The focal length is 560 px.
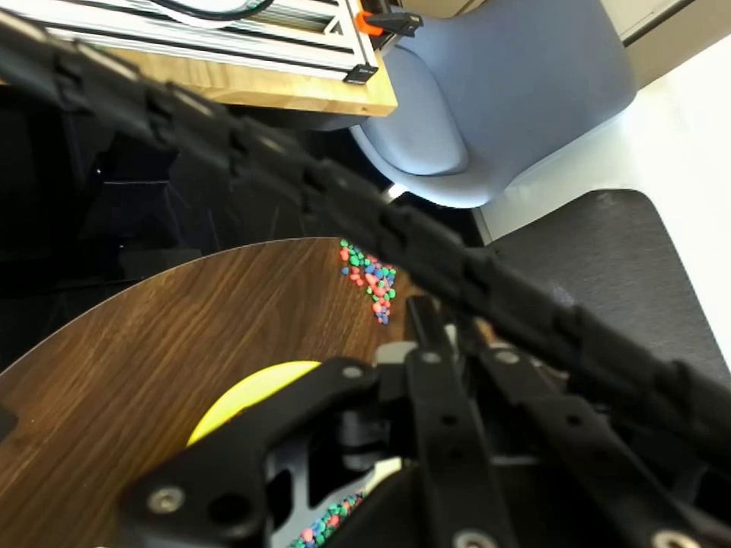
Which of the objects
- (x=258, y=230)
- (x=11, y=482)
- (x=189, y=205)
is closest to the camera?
(x=11, y=482)

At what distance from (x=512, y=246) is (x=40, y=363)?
4.908 ft

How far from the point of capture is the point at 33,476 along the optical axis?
292 millimetres

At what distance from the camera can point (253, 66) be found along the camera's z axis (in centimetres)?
66.4

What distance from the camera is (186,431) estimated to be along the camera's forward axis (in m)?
0.348

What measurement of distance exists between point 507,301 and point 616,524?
1.36 inches

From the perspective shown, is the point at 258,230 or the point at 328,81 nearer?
the point at 328,81

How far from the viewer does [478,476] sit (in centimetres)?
8.4

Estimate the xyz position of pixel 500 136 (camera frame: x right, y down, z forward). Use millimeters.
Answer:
(421, -431, 1781)

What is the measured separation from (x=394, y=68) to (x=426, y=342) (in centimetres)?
169.2

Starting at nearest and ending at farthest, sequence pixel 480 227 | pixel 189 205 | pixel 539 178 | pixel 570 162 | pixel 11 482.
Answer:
1. pixel 11 482
2. pixel 189 205
3. pixel 570 162
4. pixel 539 178
5. pixel 480 227

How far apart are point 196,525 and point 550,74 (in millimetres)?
1846

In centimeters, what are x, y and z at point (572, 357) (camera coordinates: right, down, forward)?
(3.3, 1.3, 9.1)

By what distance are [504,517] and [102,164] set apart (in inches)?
33.84

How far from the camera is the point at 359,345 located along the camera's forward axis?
452 mm

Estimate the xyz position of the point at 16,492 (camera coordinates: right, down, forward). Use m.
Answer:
(-0.185, 0.116, 0.285)

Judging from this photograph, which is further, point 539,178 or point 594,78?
point 539,178

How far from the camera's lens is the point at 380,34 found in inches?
30.76

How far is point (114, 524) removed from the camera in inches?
3.01

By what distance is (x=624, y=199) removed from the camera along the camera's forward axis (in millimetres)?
1562

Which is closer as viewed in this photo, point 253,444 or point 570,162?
point 253,444

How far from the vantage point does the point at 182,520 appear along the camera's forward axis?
8.0cm

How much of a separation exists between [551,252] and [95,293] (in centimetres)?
118.5
